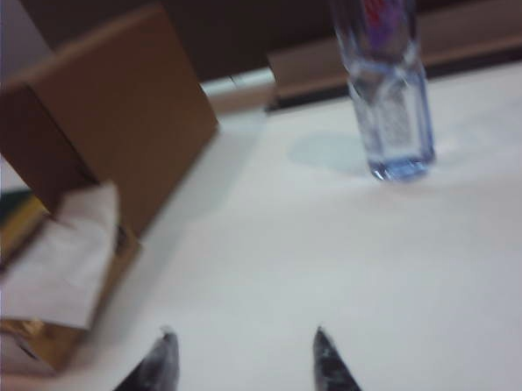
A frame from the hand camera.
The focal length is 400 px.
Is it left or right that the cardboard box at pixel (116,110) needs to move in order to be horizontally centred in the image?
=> right
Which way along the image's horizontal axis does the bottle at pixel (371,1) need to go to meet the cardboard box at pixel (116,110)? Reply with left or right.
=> left
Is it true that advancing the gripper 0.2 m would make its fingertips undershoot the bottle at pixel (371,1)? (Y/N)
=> Y
